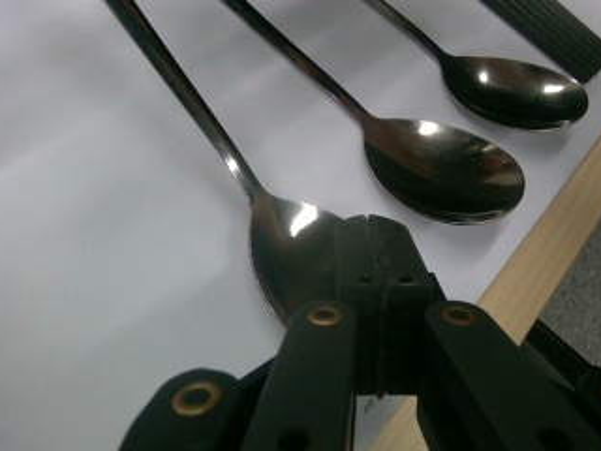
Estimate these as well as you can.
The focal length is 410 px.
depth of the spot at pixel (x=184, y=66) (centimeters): 13.2
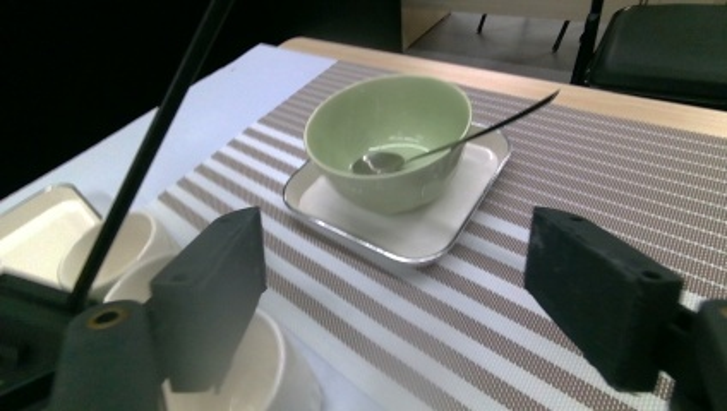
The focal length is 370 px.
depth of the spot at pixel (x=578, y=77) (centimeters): 81.6
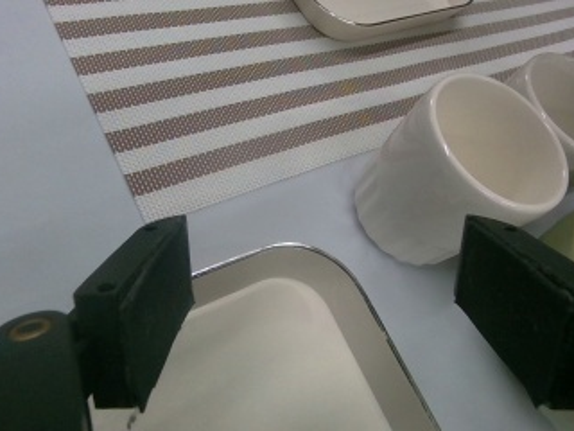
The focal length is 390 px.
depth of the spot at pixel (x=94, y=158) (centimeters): 16.4
